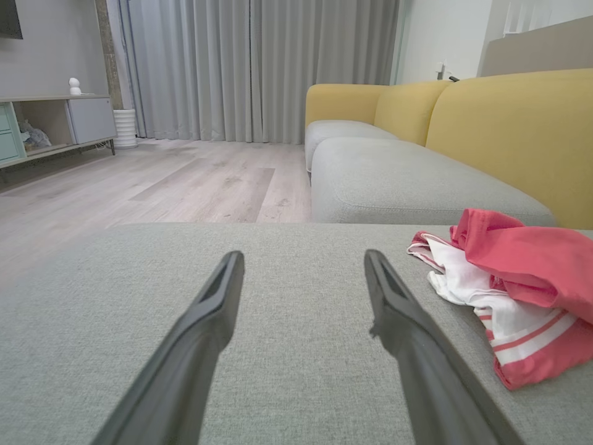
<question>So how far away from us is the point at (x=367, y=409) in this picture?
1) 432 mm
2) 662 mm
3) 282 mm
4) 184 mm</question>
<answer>4) 184 mm</answer>
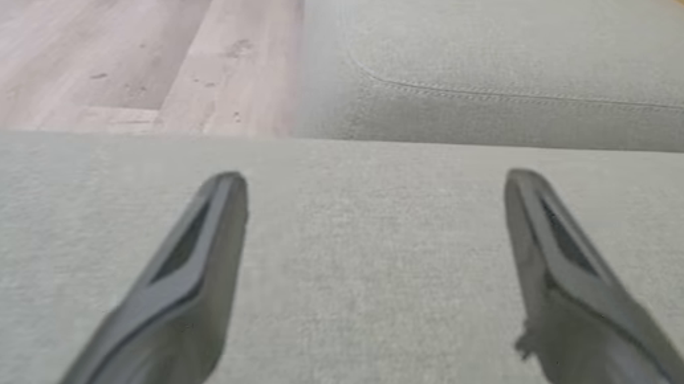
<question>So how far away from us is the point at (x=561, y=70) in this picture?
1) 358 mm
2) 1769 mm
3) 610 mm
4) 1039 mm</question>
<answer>3) 610 mm</answer>
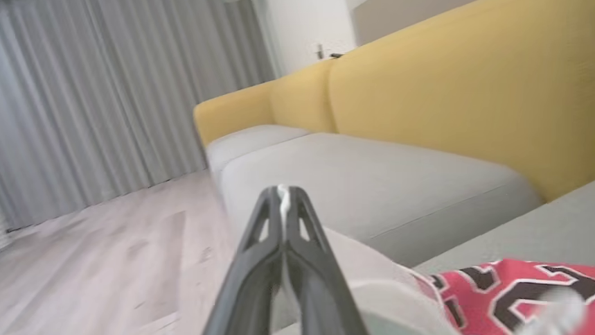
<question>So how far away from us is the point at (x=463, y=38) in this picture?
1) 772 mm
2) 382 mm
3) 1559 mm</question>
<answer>1) 772 mm</answer>
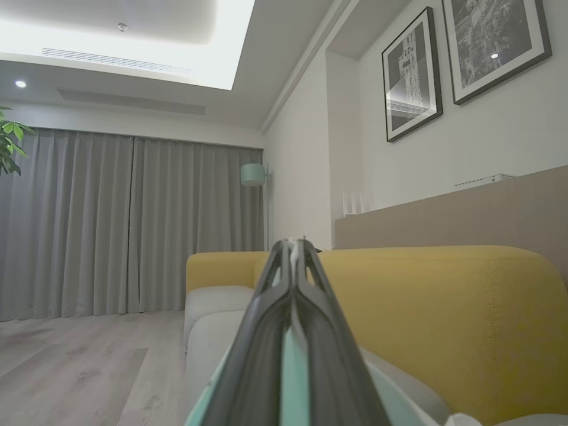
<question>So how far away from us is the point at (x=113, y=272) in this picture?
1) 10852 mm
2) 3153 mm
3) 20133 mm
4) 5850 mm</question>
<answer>2) 3153 mm</answer>
